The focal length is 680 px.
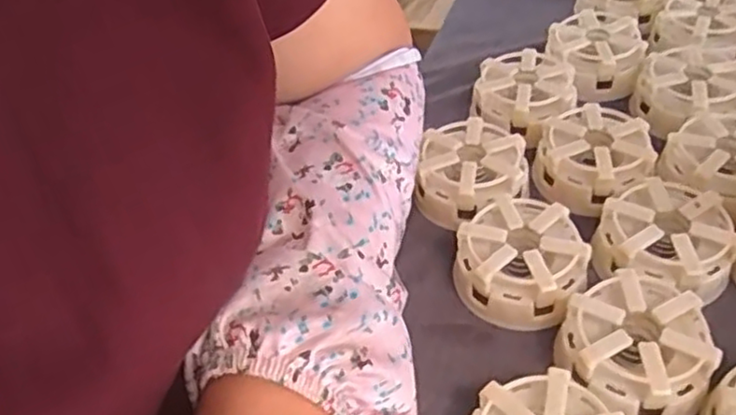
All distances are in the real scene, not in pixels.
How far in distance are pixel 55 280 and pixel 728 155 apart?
338 millimetres

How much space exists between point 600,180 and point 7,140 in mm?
287

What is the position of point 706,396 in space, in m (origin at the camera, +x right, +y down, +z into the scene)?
(0.146, 0.081, 0.293)

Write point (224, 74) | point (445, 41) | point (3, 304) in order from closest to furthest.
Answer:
point (3, 304), point (224, 74), point (445, 41)

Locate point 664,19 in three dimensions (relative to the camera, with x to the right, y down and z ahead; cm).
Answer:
(20.6, -13.1, 47.4)

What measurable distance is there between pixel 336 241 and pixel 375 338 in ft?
0.15

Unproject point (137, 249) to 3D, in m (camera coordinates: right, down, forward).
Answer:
(-0.077, 0.014, 0.229)

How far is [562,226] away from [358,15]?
0.500ft

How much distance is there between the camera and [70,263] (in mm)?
220

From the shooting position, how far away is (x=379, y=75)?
36.1 cm

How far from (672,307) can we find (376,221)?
14.3 cm

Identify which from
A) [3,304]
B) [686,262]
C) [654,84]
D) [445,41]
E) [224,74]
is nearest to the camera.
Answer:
[3,304]

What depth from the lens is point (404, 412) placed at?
0.29 m

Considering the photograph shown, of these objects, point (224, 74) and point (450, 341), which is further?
point (450, 341)

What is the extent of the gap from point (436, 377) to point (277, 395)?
0.09 metres

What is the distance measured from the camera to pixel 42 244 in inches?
8.51

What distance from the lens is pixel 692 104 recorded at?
0.41 m

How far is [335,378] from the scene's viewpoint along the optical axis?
0.27 meters

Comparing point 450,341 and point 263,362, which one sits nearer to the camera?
point 263,362

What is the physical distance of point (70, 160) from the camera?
0.722 ft

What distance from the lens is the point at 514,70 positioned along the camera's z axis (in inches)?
17.31

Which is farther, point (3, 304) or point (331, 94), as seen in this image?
point (331, 94)

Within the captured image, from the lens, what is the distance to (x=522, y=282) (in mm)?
326
